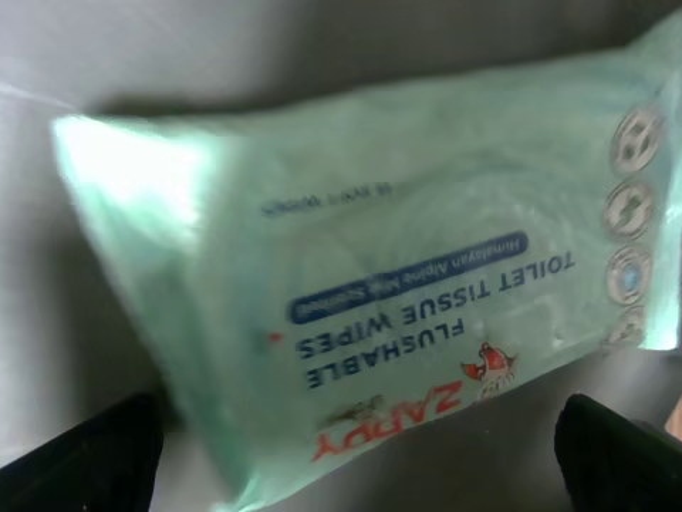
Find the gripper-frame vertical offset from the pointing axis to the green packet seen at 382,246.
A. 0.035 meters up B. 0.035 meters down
A. 0.035 meters up
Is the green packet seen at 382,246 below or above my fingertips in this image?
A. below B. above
B. above
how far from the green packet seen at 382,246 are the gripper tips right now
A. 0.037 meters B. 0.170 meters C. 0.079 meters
A. 0.037 meters
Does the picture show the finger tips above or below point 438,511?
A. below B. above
B. above
